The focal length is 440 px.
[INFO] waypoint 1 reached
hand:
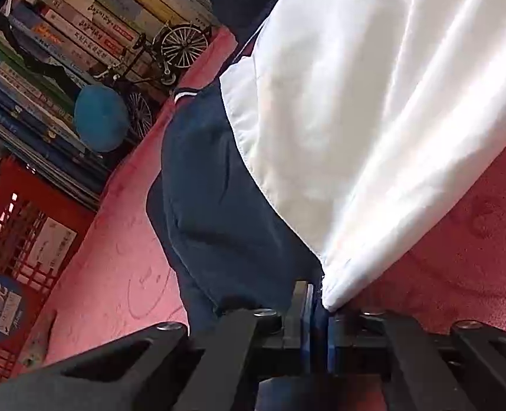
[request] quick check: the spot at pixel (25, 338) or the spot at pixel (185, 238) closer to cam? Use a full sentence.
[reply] Between the spot at pixel (25, 338) and the spot at pixel (185, 238), the one that comes first in depth is the spot at pixel (185, 238).
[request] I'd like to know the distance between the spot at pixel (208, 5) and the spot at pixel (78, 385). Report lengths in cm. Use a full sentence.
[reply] A straight line from the spot at pixel (208, 5) to the spot at pixel (78, 385) would be 55.3 cm long.
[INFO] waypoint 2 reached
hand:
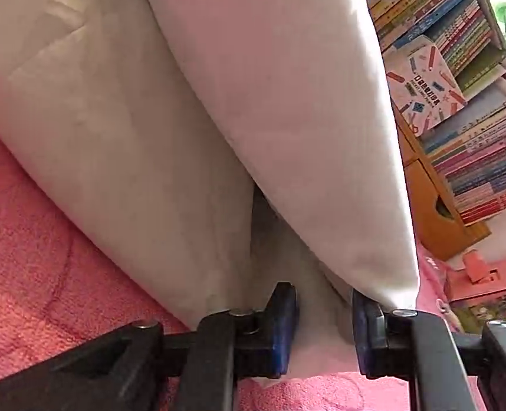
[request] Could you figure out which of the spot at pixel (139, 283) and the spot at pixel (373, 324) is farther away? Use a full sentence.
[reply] Of the spot at pixel (139, 283) and the spot at pixel (373, 324), the more remote from the camera is the spot at pixel (139, 283).
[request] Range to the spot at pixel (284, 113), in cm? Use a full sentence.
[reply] From where the picture was taken, the spot at pixel (284, 113) is about 10.1 cm away.
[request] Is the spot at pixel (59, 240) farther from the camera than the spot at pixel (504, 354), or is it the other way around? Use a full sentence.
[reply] Between the spot at pixel (59, 240) and the spot at pixel (504, 354), the one lying at greater depth is the spot at pixel (59, 240).
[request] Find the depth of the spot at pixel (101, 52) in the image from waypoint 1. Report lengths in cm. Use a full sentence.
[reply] The distance between the lens and the spot at pixel (101, 52) in the image from waypoint 1 is 49.7 cm.
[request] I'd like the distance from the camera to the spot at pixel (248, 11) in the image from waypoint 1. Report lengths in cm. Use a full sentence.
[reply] The distance from the camera to the spot at pixel (248, 11) in the image from waypoint 1 comes out to 32.7 cm.
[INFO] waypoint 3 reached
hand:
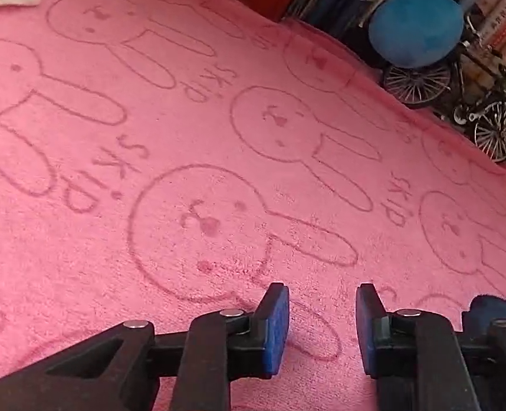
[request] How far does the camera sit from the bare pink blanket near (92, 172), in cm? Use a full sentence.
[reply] From the lens, the bare pink blanket near (92, 172) is about 17.0 cm away.
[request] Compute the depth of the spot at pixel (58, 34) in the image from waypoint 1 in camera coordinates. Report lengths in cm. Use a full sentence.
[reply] The picture puts the spot at pixel (58, 34) in the image from waypoint 1 at a depth of 47.3 cm.
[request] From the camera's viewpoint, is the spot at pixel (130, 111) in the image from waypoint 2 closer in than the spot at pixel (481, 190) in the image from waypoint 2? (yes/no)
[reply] yes
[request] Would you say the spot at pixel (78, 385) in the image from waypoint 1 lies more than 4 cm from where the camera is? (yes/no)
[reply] yes
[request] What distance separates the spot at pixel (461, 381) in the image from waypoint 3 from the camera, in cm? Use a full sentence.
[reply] Along the camera's viewing axis, the spot at pixel (461, 381) in the image from waypoint 3 is 6.6 cm out.
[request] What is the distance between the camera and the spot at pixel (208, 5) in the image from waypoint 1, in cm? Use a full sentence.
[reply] The scene depth at the spot at pixel (208, 5) in the image from waypoint 1 is 53.7 cm.
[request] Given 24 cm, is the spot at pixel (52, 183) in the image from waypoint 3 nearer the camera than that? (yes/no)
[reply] yes
